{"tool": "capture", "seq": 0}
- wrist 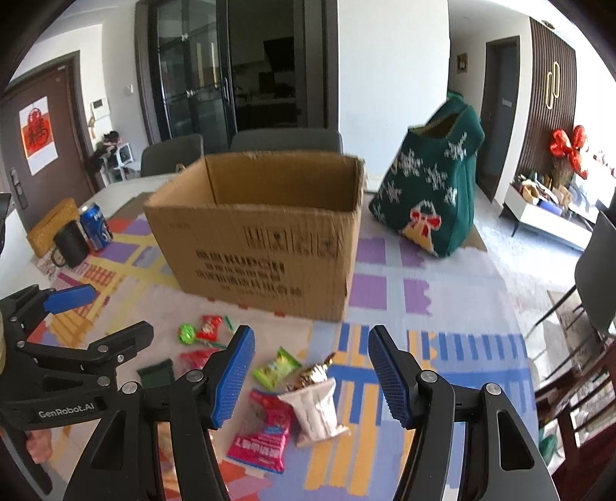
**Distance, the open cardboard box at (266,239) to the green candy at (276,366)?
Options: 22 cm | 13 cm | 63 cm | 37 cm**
13 cm

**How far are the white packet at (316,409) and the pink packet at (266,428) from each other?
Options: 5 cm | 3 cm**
5 cm

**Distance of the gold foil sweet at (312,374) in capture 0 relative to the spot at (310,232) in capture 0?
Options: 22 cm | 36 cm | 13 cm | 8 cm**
13 cm

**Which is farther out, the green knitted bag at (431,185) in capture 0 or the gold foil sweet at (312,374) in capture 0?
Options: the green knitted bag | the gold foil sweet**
the green knitted bag

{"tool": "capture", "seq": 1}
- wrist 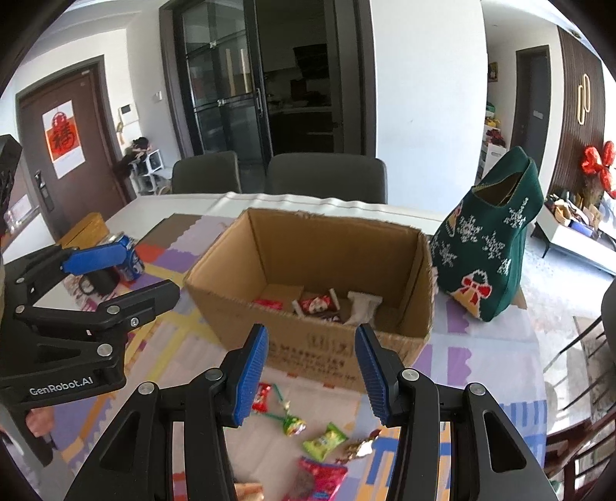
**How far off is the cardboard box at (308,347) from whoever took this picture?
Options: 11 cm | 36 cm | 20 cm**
20 cm

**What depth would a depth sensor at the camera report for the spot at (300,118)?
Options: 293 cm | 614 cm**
293 cm

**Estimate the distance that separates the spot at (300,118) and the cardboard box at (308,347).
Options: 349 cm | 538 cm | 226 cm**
349 cm

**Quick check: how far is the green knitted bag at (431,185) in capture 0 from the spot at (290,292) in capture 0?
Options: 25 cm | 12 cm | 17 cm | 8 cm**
25 cm

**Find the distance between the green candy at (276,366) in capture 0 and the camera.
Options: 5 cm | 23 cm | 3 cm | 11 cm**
23 cm

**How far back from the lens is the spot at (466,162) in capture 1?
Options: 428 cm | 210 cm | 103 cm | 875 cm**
103 cm

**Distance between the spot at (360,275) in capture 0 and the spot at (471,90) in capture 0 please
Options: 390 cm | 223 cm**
390 cm

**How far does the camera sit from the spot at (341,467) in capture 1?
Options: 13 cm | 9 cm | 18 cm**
18 cm

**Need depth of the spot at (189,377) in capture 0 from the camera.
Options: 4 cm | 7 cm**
7 cm

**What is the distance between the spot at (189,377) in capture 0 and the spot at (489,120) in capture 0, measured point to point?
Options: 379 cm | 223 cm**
379 cm

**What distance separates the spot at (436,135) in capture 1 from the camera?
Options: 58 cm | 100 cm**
100 cm

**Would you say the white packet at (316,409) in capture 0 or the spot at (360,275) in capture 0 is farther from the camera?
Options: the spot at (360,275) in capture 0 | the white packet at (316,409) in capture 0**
the spot at (360,275) in capture 0

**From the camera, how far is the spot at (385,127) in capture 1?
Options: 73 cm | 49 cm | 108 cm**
108 cm

